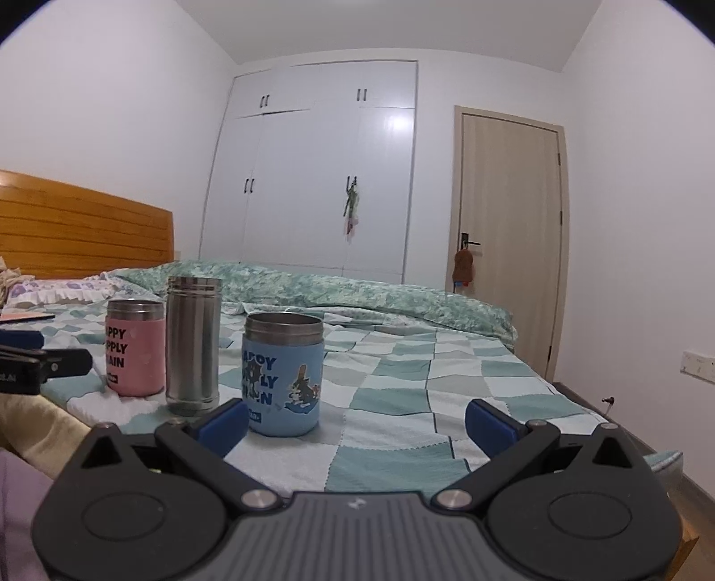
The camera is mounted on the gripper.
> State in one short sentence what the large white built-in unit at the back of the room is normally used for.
It is normally used for storing clothes and other belongings.
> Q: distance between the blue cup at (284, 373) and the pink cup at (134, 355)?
200 mm
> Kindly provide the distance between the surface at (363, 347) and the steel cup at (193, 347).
541 mm
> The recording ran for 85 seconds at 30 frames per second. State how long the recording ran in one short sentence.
The recording ran for 85 seconds.
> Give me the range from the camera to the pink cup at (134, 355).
328 mm
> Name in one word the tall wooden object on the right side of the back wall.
Door
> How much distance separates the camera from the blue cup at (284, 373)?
296 mm
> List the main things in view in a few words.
Three cups, bed, wardrobe, door, gripper
